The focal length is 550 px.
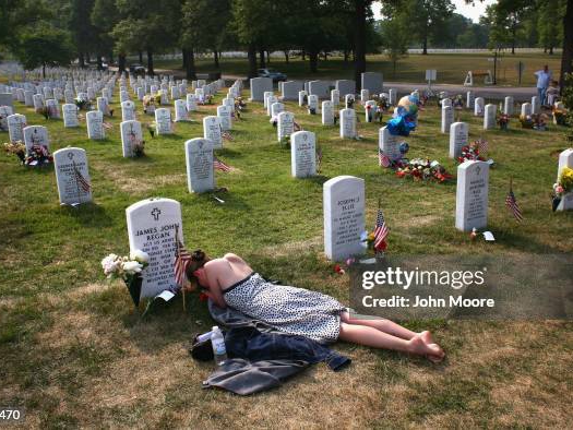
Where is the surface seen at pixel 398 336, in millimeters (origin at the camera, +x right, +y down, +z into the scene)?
(1256, 1359, 6146)

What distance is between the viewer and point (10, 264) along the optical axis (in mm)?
8756

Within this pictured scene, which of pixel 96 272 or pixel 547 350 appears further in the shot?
pixel 96 272

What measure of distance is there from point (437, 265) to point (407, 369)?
299 cm

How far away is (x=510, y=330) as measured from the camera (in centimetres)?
653

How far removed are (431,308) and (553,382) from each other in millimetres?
1923

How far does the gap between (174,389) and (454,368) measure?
2.88 m

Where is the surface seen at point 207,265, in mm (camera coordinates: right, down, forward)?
(-967, 625, 6786)

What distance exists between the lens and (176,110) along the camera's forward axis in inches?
929

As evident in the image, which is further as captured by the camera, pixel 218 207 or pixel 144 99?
pixel 144 99

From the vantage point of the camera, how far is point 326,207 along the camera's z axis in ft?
27.7

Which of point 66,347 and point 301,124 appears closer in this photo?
point 66,347

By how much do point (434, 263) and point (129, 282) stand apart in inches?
178

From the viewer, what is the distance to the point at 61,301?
7.39 meters

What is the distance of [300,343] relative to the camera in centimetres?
592

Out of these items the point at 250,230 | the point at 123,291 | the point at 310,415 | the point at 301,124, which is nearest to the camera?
the point at 310,415

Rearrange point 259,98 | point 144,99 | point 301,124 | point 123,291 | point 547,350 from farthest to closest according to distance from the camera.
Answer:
point 259,98
point 144,99
point 301,124
point 123,291
point 547,350

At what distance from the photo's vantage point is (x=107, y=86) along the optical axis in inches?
1376

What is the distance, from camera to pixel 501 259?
8.58m

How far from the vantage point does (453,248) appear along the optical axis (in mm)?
9096

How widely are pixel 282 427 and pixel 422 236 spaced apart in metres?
5.56

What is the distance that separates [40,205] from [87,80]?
35329mm

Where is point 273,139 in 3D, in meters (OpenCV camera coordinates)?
(-0.46, -2.67, 19.38)
